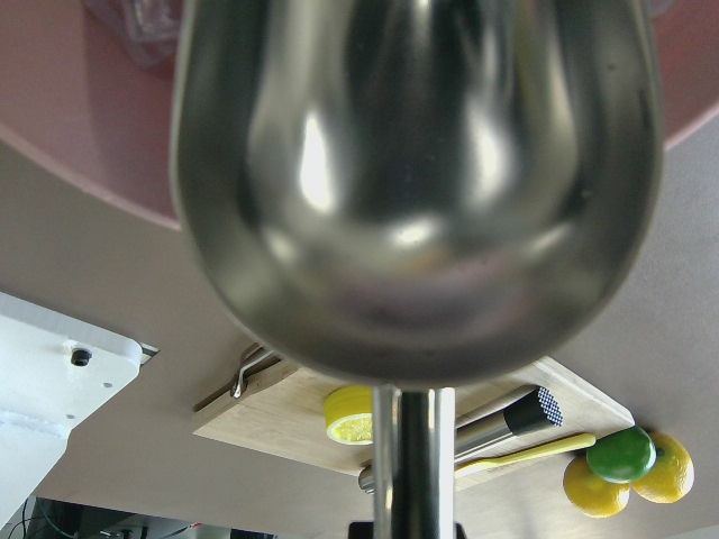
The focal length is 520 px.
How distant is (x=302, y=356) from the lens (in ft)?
0.363

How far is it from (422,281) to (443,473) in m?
0.039

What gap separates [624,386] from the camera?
0.459m

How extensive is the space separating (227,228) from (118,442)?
417mm

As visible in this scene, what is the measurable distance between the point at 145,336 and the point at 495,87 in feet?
0.961

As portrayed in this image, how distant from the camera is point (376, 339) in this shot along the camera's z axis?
108mm

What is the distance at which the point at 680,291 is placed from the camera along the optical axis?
35.5cm

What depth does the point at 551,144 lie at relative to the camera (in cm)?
11.8

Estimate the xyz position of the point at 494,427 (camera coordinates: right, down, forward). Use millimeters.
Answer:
(108, 128, 417)

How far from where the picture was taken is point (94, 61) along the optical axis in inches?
5.40

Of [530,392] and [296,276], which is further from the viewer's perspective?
[530,392]

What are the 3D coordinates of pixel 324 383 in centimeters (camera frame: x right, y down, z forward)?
(-2.6, 8.3, 37.2)

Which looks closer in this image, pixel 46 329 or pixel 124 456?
pixel 46 329

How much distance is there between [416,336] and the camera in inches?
4.28

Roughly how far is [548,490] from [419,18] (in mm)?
688

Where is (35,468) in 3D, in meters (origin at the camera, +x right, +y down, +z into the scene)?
(-0.234, 0.145, 0.372)

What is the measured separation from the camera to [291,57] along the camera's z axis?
0.115 m

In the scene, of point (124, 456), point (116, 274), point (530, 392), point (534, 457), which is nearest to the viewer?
point (116, 274)

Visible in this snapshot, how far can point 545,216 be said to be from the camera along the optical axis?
11.7 cm

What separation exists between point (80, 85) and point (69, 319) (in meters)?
0.226

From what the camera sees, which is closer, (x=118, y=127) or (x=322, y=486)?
(x=118, y=127)

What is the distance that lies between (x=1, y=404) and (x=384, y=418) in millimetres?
374

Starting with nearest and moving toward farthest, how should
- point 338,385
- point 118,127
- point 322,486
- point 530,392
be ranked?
point 118,127
point 338,385
point 530,392
point 322,486
